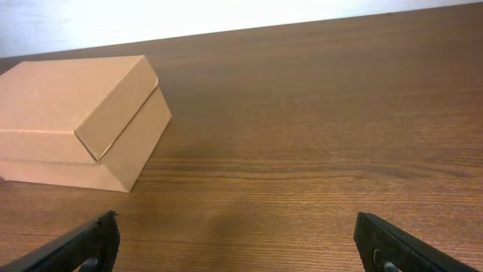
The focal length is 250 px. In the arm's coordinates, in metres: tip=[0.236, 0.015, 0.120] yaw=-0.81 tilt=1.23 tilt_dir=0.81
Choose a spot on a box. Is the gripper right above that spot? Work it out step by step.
Box: at (75, 120)
Spot straight below the gripper: below the image
Gap right in the image ≈ -0.153 m
Gap up in the image ≈ 0.121 m
Image right, in the arm's axes = (cos(yaw), sin(yaw)) = (cos(-0.81), sin(-0.81)) = (0.689, -0.724)
Image up, in the arm's axes = (-sin(yaw), cos(yaw)) = (0.724, 0.689)
Move = gap right * image right + gap up * image up = -0.153 * (0.689, -0.724) + 0.121 * (0.724, 0.689) = (-0.018, 0.194) m
New position = tip + move = (0.236, 0.015) + (-0.018, 0.194) = (0.218, 0.209) m
Distance to move = sqrt((-0.018)^2 + 0.194^2) = 0.195 m
Lined up (within 0.02 m)? 0.195 >= 0.02, so no
